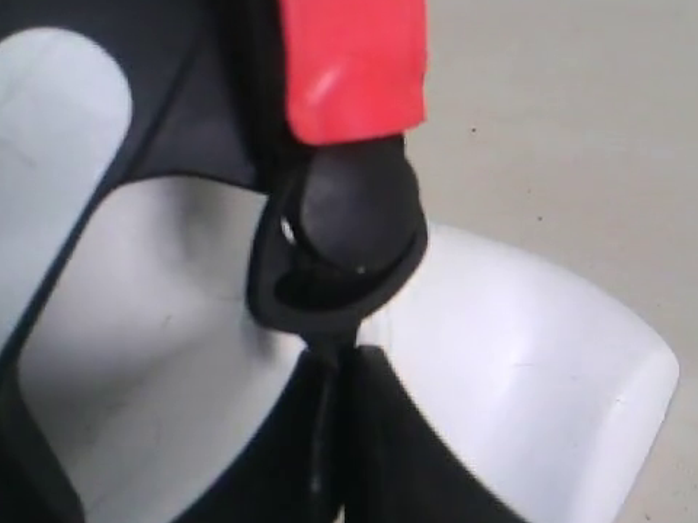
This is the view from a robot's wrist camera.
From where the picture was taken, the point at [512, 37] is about 0.492 metres away.
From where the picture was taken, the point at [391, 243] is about 0.129 metres away.
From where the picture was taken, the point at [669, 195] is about 0.384 metres away.
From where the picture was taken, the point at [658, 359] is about 0.348 metres away.
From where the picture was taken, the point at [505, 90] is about 0.480 metres away.
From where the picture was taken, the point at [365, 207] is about 0.126 metres away.
